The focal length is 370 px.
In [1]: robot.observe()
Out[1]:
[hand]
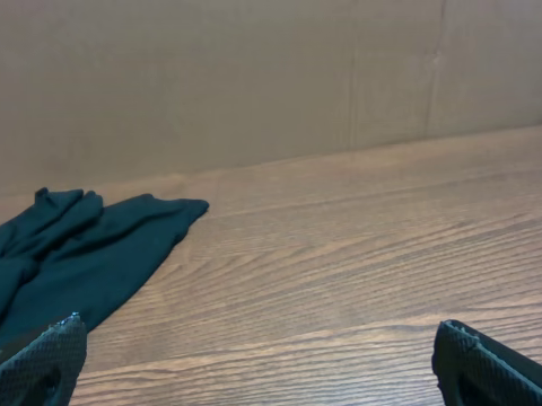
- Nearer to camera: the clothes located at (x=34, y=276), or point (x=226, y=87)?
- The clothes located at (x=34, y=276).
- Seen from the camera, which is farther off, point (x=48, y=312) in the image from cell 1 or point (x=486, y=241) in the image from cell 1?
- Point (x=486, y=241) in the image from cell 1.
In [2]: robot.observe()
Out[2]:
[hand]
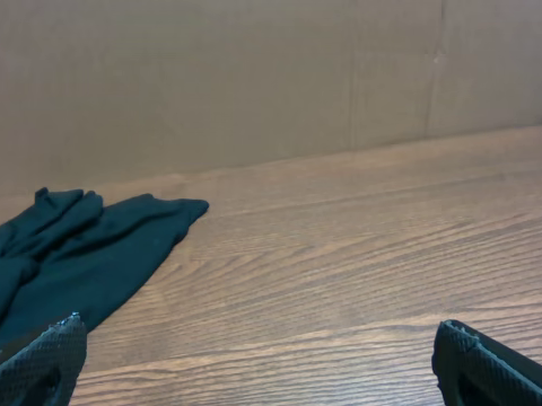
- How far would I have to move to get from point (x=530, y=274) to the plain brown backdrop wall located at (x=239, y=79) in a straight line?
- Around 17.1 in.
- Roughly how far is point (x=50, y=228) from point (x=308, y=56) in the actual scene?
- Around 16.7 in.
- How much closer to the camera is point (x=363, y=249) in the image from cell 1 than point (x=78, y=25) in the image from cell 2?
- 2.9 in.
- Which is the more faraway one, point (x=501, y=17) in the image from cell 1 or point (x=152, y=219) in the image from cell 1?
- Point (x=501, y=17) in the image from cell 1.
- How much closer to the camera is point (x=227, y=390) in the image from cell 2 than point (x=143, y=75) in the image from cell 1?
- 9.9 in.
